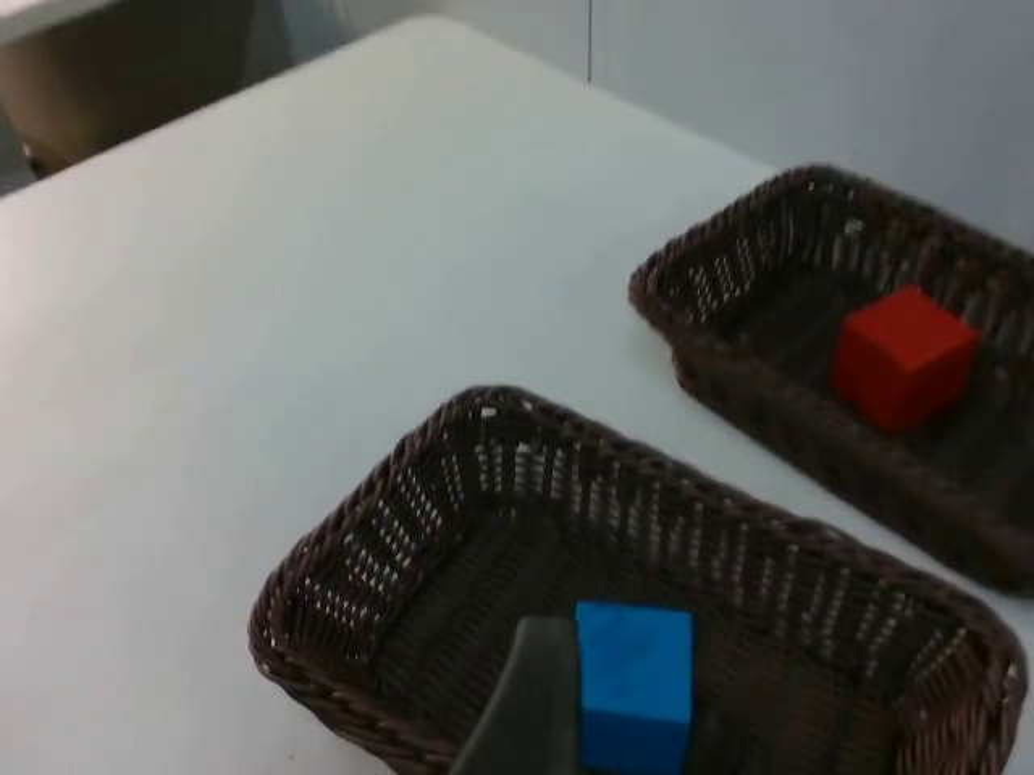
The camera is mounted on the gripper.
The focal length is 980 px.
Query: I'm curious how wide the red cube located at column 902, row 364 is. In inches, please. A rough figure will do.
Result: 3 in
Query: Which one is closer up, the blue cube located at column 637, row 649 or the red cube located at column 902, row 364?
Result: The blue cube
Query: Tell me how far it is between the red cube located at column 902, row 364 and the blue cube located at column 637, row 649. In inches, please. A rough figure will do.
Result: 9 in
